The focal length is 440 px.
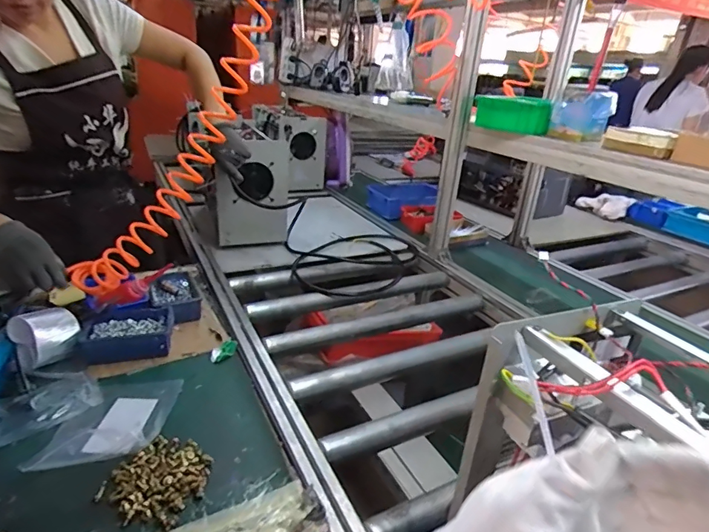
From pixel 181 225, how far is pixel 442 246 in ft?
2.659

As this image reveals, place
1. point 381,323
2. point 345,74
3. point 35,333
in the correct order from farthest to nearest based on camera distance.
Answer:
point 345,74
point 381,323
point 35,333

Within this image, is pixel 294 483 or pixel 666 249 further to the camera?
pixel 666 249

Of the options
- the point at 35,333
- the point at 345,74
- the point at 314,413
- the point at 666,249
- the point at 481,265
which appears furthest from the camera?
the point at 345,74

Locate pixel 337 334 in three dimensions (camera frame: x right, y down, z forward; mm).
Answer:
(-39, 154, 994)

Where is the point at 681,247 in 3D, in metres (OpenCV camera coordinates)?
(1.264, -0.071, 1.713)

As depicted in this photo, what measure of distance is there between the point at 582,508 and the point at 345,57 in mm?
2612

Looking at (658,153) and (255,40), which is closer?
(658,153)

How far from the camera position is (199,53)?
1.213 m

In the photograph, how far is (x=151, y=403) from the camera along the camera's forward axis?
68.6 centimetres

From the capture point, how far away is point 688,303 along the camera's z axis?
1256 millimetres

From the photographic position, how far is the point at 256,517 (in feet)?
1.734

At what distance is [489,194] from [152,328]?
5.464 ft

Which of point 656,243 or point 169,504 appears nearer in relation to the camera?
point 169,504

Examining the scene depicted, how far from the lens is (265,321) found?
3.567 ft

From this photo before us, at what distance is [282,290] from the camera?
122.4 centimetres

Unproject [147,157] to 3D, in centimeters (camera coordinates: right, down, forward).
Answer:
(-103.8, -54.4, 221.9)

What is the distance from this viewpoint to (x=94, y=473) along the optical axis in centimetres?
56.7

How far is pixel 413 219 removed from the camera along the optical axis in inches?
60.50

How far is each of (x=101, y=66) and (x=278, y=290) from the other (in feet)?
2.219

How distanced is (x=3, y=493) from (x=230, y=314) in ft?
1.653

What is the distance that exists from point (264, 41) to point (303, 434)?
6.928 feet

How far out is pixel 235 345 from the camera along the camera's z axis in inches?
32.89
